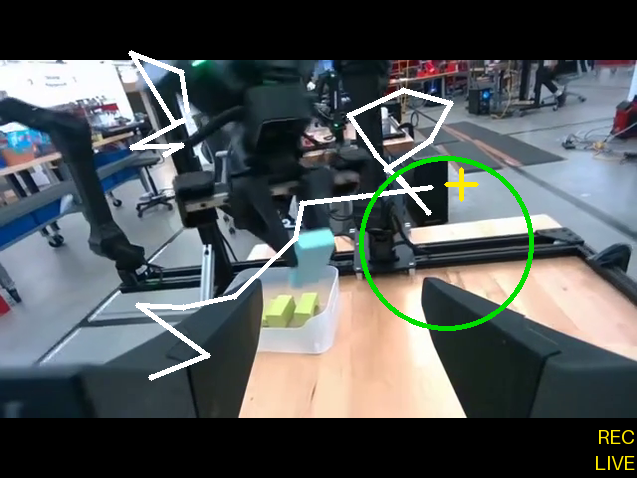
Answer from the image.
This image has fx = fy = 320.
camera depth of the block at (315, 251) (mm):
266
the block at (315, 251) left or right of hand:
left
